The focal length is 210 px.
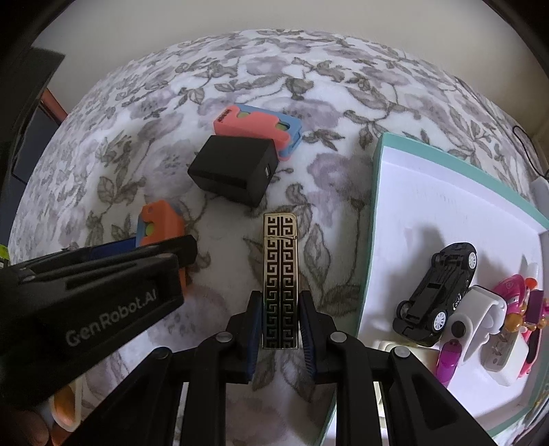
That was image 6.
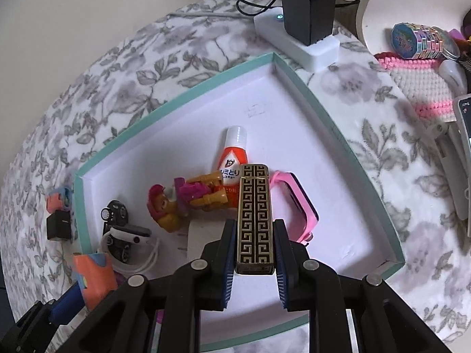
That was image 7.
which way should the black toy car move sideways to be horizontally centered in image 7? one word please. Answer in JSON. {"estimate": "right"}
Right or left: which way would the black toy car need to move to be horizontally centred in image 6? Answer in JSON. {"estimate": "left"}
